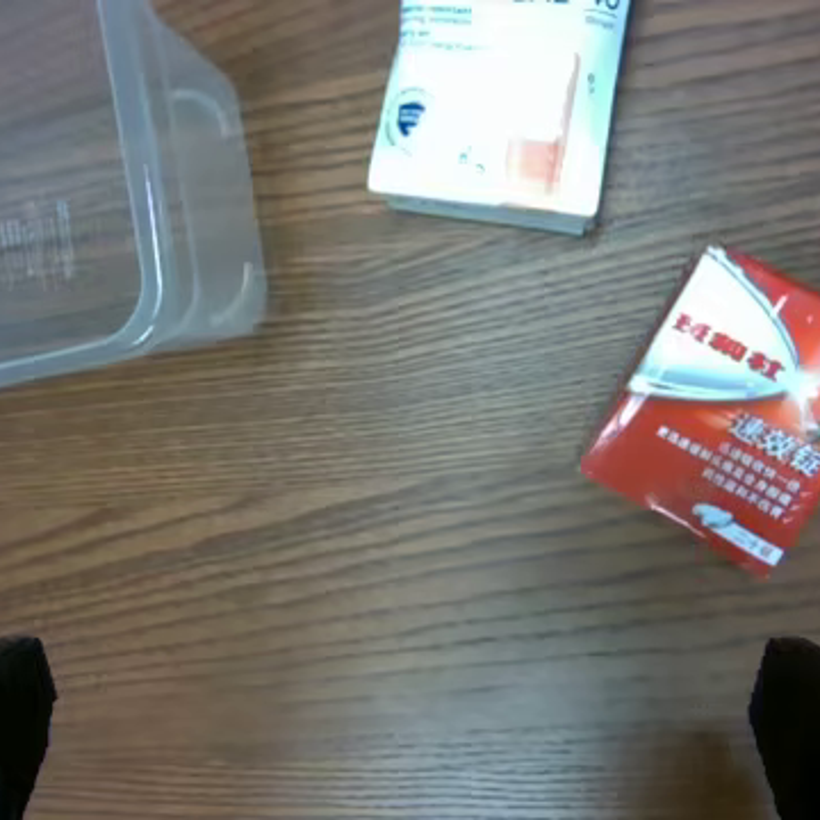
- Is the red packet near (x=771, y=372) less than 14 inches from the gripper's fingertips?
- Yes
